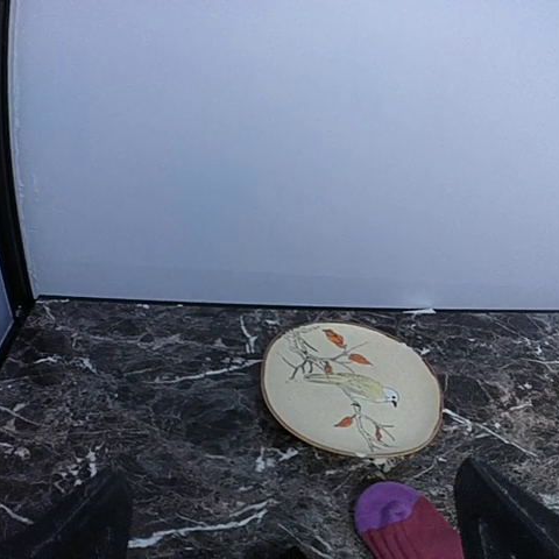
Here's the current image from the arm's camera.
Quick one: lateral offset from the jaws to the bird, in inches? 3.0 inches to the right.
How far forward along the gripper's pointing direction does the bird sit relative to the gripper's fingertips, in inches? About 10.8 inches.
